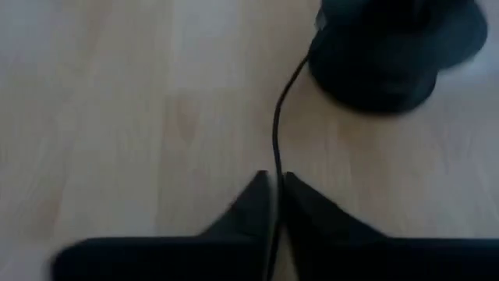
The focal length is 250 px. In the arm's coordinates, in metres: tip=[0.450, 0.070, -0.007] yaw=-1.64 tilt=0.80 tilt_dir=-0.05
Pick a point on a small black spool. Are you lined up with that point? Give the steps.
Small black spool: at (387, 42)
Spot straight below the gripper: (276, 184)
Error right in the picture: about 0.041 m
Error up in the picture: about 0.046 m
Picture right, in the arm's axes = (cos(yaw), sin(yaw)) = (cos(-1.64), sin(-1.64)) = (-0.069, -0.998)
Picture up, in the arm's axes = (-sin(yaw), cos(yaw)) = (0.998, -0.069)
Move = error right * picture right + error up * picture up = 0.041 * (-0.069, -0.998) + 0.046 * (0.998, -0.069) = (0.043, -0.044) m
Target = tip + move = (0.450, 0.070) + (0.043, -0.044) = (0.493, 0.026) m
Length of the move = sqrt(0.043^2 + (-0.044)^2) = 0.062 m
Lined up (within 0.02 m)? 0.062 >= 0.02, so no
